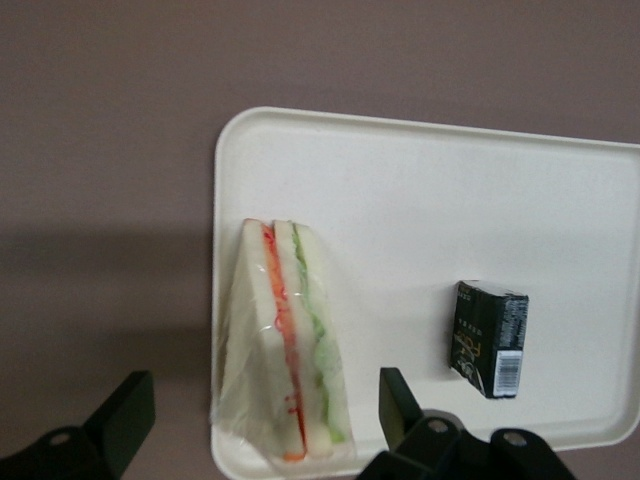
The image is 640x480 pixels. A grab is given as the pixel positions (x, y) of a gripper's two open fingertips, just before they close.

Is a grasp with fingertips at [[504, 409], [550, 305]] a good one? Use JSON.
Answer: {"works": false, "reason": "misses"}

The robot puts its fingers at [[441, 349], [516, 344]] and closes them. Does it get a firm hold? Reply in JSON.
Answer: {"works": true}

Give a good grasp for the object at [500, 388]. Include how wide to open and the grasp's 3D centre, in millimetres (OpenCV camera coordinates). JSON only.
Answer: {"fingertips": [[454, 387], [508, 281]], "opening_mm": 88, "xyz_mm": [118, 66, 287]}

